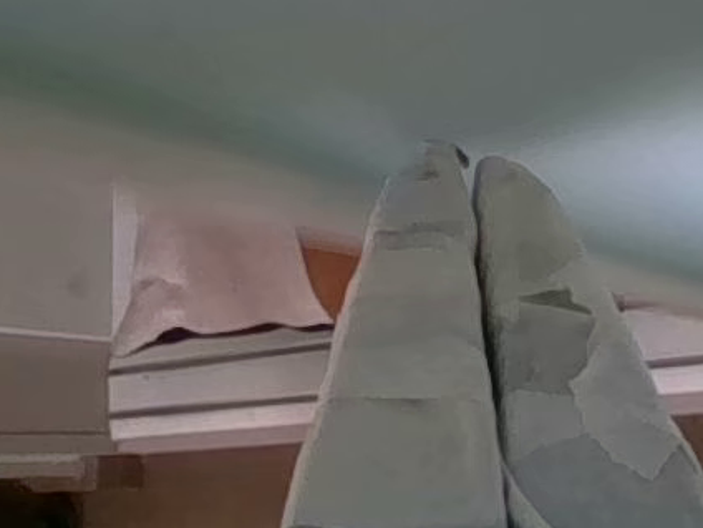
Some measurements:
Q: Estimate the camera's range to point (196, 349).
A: ~96.3 centimetres.
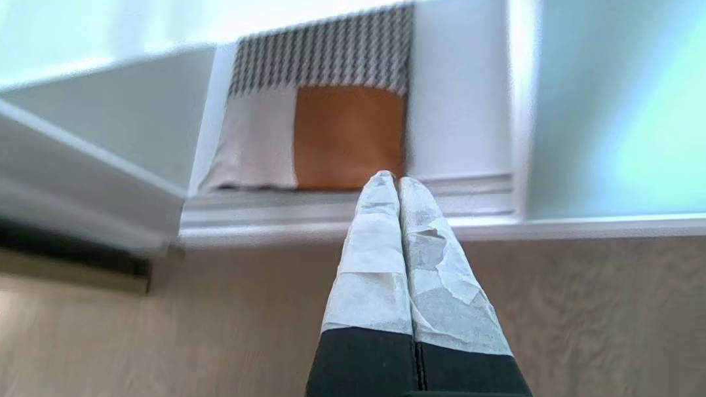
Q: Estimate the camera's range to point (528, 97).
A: ~37.9 centimetres.
